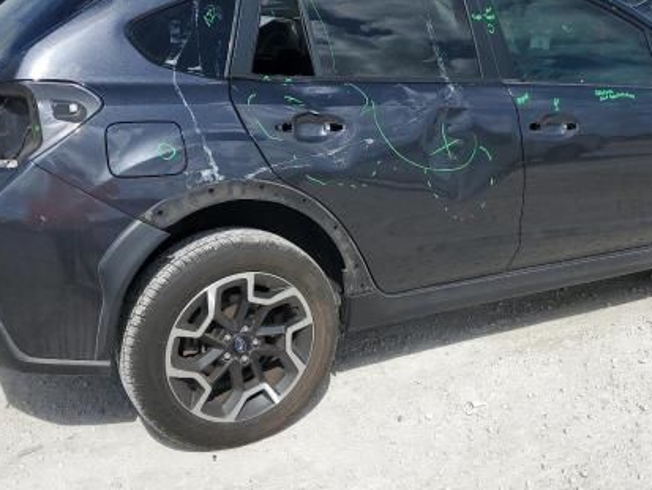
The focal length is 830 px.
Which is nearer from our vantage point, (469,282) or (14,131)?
(14,131)

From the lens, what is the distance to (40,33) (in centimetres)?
275

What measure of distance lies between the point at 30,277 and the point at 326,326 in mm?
1036

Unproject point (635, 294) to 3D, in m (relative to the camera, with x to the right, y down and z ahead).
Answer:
(1.67, 0.27, 4.36)

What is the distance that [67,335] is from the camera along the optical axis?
2.77 m

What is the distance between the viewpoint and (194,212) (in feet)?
9.18

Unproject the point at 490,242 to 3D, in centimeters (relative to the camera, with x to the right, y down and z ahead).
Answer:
(67, -1, 333)

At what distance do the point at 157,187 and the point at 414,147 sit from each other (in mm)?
967

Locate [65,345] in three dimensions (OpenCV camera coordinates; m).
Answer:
(-0.85, 0.32, 2.78)

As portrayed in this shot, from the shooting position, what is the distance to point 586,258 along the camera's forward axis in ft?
12.0

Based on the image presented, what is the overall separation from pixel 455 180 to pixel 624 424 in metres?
1.13

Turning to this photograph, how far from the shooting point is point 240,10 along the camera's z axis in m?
2.90

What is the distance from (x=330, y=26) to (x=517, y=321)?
1.81 metres

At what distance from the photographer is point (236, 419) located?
300 centimetres

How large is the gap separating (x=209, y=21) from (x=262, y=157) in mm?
513

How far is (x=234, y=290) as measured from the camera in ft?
9.57

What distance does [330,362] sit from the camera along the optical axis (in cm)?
318

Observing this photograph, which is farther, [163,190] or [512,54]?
[512,54]

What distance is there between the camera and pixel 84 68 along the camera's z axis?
2678mm

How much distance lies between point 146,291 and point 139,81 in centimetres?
69
